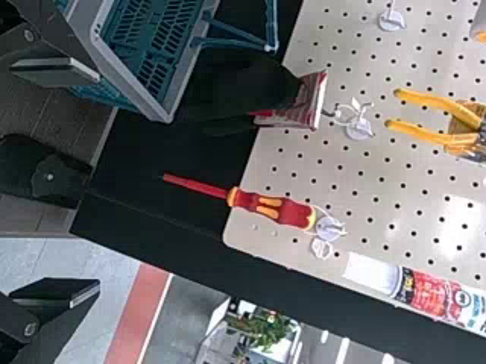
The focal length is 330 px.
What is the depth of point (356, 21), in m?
0.498
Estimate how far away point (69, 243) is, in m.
1.713
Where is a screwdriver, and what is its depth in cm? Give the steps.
Position in the image: (289, 213)
Edge pixels: (165, 174), (313, 220)
Apparent size = sqrt((313 - 165)**2 + (220 - 174)**2) = 155 px
Actual size ~ 18.5 cm
Distance = focal length * actual size / apparent size = 330 * 18.5 / 155 = 39.4 cm
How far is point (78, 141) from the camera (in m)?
0.521
